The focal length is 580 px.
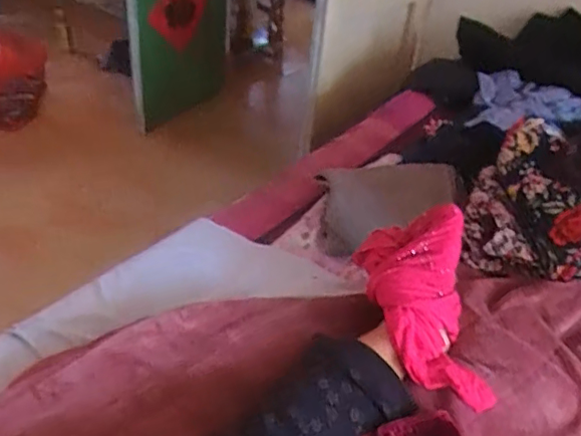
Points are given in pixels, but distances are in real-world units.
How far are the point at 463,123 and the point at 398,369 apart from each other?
2.501ft

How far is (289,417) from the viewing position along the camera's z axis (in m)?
0.63

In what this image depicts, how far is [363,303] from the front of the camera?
2.821 ft

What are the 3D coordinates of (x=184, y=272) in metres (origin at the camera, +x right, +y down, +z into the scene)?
(-0.167, 0.086, 0.912)

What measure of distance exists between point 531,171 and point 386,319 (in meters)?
0.34

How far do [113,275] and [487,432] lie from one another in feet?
1.89

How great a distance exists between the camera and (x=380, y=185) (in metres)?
1.05

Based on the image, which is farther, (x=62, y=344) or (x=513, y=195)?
(x=513, y=195)

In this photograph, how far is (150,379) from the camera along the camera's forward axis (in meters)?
0.74

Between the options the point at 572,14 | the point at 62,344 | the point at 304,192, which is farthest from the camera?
the point at 572,14

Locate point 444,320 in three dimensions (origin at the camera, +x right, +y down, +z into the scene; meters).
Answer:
(0.207, 0.139, 0.776)

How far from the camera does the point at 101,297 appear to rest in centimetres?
88.6

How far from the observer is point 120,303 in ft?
2.85

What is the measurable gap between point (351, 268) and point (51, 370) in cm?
47.0

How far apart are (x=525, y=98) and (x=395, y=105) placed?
304 mm

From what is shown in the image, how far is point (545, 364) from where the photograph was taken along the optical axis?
77.8 cm

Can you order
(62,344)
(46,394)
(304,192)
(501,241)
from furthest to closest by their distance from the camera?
1. (304,192)
2. (501,241)
3. (62,344)
4. (46,394)

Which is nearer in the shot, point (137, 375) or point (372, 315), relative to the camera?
point (137, 375)

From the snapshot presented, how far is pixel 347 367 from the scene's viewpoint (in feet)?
2.29

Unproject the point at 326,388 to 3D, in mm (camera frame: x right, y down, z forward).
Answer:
(42, 196, 665)

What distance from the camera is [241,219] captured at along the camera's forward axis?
1100 millimetres

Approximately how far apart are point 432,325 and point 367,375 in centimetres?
11.7
